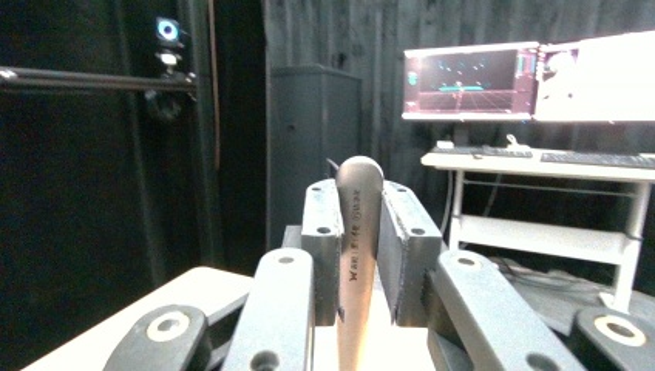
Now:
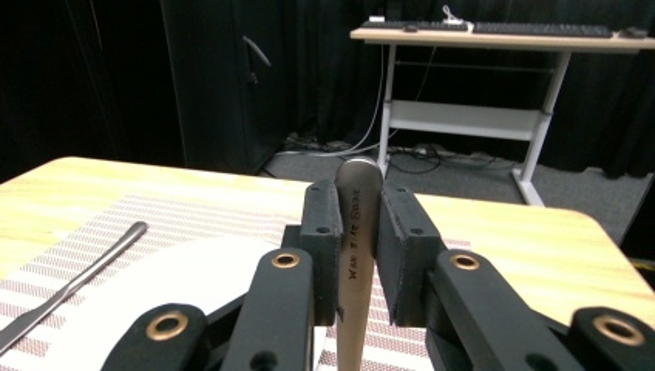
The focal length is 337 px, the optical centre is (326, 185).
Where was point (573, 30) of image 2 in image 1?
[647, 161]
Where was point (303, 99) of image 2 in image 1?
hidden
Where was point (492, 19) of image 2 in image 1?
[558, 146]
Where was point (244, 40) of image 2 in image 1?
[327, 162]
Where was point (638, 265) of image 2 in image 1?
out of view
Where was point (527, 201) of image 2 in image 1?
hidden
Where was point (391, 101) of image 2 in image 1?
[460, 216]
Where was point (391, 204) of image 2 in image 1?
on the gripper
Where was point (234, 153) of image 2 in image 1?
hidden
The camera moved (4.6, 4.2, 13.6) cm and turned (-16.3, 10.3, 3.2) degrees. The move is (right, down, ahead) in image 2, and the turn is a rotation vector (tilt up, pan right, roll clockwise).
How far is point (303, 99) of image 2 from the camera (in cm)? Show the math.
Same point in image 1: hidden, so can't triangulate
Depth ≈ 209.5 cm
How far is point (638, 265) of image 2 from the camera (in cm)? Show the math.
Same point in image 1: out of view, so can't triangulate
Depth ≈ 110.1 cm
